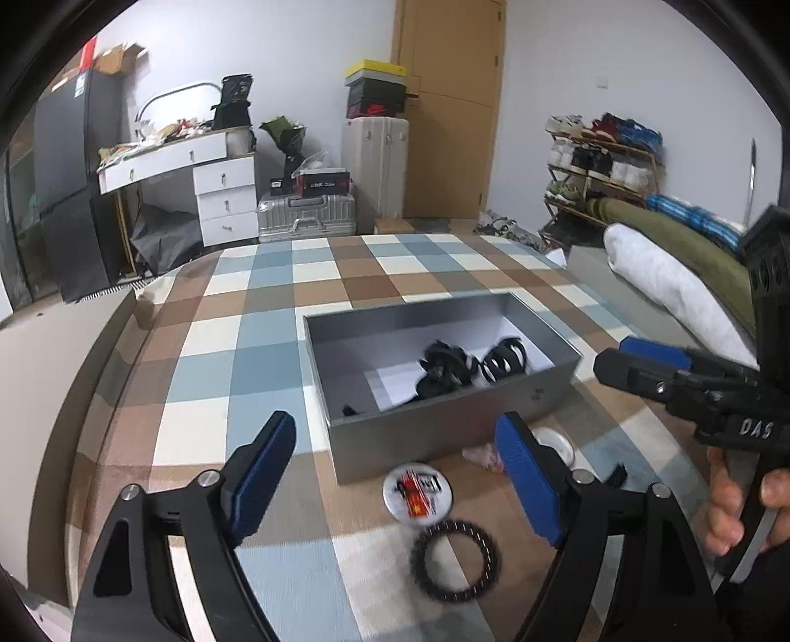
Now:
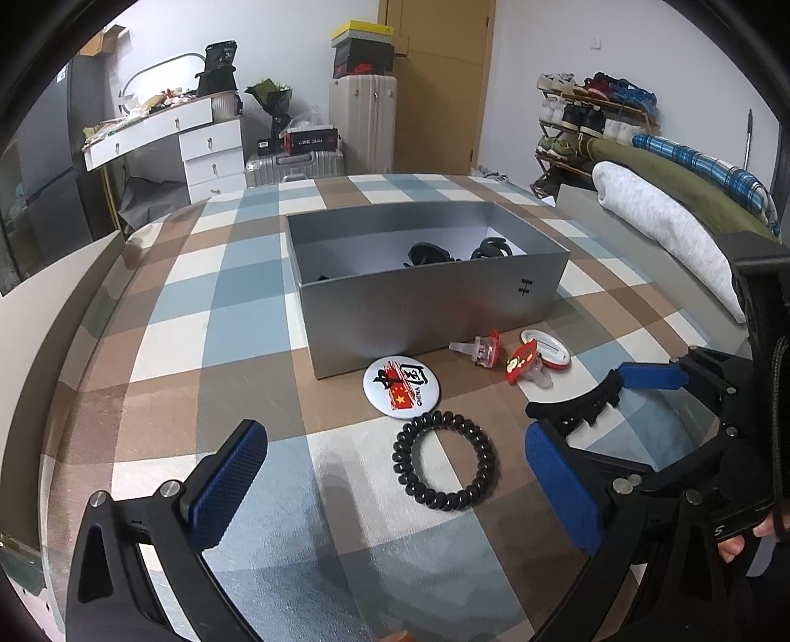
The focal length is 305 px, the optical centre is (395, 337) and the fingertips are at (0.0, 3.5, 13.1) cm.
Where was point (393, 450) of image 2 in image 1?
[410, 555]
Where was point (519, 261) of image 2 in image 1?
[532, 375]
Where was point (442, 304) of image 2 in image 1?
[457, 422]
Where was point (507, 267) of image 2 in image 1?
[521, 385]
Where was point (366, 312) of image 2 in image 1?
[387, 436]
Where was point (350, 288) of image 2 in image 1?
[375, 424]
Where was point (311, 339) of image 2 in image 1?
[334, 449]
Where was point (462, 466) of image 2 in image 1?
[469, 566]
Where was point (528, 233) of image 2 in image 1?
[541, 330]
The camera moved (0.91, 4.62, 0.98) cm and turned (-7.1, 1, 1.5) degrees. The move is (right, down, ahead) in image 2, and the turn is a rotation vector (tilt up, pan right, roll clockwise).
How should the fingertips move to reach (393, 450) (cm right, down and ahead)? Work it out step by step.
Same point in image 1: (410, 555)
Lens distortion: too large to triangulate
Depth by eye ≈ 14.2 cm
Right of the camera ≈ -0.1 cm
Down from the camera ≈ 5.5 cm
From the fingertips = (right, down, depth) - fingertips = (-0.1, 5.5, 14.2) - (0.0, 3.5, 13.1) = (-0.1, 2.0, 1.1) cm
Between the fingers? no
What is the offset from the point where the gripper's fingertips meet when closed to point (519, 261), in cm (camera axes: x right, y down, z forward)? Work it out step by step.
Same point in image 1: (532, 375)
Lens distortion: too large to triangulate
Depth by eye ≈ 16.8 cm
Right of the camera ≈ 7.5 cm
Down from the camera ≈ -4.6 cm
From the fingertips = (right, down, depth) - fingertips = (7.5, -4.6, 16.8) - (0.0, 3.5, 13.1) = (7.5, -8.1, 3.7) cm
Between the fingers? no
